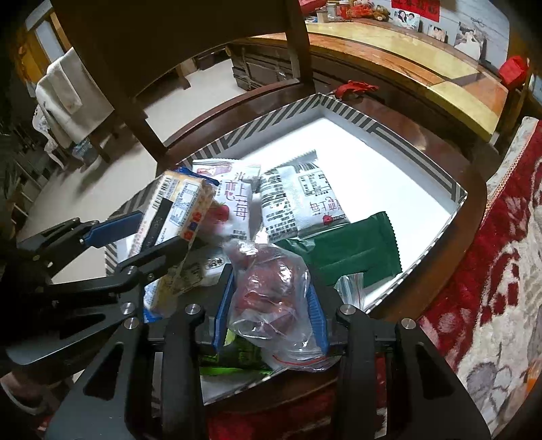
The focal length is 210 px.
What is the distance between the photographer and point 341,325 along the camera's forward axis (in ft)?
0.232

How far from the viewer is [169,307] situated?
137mm

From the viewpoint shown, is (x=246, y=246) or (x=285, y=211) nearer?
(x=246, y=246)

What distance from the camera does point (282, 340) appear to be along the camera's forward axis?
0.097 m

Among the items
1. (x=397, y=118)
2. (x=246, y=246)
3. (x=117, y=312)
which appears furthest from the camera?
(x=397, y=118)

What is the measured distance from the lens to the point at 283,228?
140 millimetres

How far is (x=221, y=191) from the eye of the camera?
0.549ft

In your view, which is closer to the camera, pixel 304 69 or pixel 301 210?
pixel 301 210

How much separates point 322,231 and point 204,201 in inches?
3.36

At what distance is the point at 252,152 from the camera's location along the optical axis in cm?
24.7

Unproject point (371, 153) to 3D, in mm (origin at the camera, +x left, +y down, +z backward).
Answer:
(-119, -78, -211)

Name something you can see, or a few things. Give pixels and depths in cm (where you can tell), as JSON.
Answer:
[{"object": "chair seat", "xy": [470, 193]}, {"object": "white snack pouch", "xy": [301, 203], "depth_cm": 14.5}, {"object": "green packet", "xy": [355, 254], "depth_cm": 13.9}]

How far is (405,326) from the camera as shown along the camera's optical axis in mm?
61

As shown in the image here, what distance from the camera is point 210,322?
72 mm

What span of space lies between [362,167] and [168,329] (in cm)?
22.1

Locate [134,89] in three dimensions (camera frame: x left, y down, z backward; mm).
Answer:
(196, -194, -213)

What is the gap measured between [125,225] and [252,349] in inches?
5.36

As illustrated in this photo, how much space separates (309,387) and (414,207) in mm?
184
